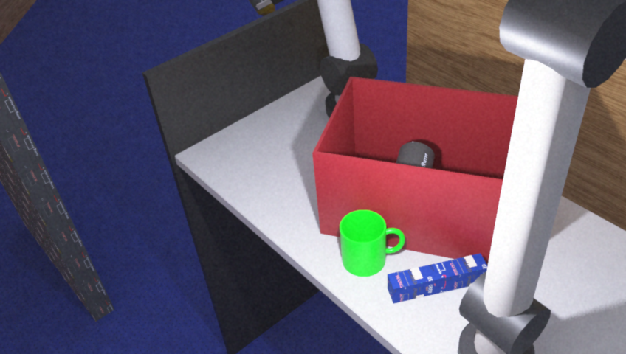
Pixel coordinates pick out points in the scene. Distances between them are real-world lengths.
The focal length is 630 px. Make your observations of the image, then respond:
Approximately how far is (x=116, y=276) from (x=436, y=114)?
1599mm

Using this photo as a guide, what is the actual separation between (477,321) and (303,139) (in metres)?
0.716

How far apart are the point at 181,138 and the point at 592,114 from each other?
3.363 feet

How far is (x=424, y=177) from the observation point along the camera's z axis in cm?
111.1

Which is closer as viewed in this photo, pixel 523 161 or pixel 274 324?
pixel 523 161

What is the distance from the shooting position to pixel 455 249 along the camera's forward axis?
1.210 meters

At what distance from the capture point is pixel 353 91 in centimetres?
135.2

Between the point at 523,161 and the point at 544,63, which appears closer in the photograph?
the point at 544,63

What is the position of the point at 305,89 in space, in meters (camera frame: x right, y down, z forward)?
(-0.021, -0.238, 1.702)

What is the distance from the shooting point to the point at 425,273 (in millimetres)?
1150

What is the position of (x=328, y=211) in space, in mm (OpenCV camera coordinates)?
(32, 69, 1251)

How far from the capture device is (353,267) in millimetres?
1203

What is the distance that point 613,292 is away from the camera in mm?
1144

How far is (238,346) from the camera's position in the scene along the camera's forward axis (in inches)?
83.76

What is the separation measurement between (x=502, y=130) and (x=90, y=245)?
1.859 metres

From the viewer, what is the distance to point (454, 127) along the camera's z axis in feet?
4.373

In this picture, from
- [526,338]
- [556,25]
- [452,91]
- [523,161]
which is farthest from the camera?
[452,91]
